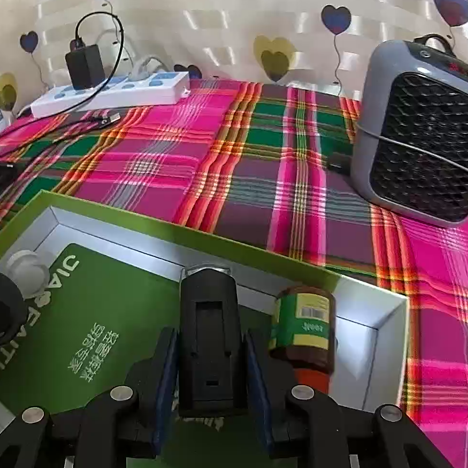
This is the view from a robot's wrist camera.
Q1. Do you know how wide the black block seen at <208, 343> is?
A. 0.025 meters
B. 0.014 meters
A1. A

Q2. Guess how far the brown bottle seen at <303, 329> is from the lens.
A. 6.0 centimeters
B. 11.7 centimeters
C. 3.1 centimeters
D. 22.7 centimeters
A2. B

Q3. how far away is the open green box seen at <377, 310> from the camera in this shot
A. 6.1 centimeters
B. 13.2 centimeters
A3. B

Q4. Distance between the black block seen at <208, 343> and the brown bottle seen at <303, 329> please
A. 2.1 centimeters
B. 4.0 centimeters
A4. B

